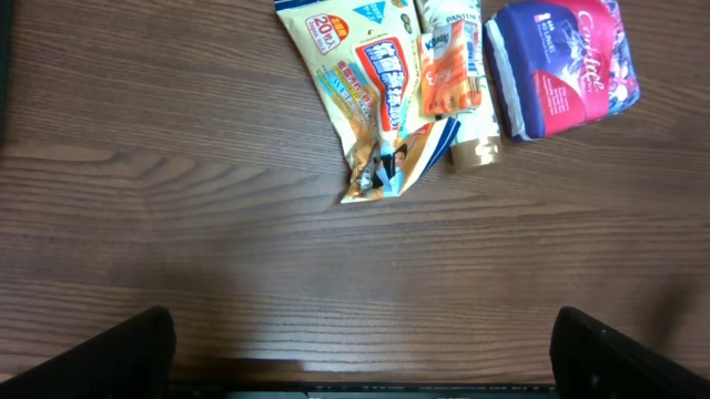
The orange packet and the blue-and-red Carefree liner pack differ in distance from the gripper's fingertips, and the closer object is the orange packet.
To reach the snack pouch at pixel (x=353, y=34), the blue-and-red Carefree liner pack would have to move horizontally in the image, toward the left.
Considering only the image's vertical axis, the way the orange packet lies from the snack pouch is down.
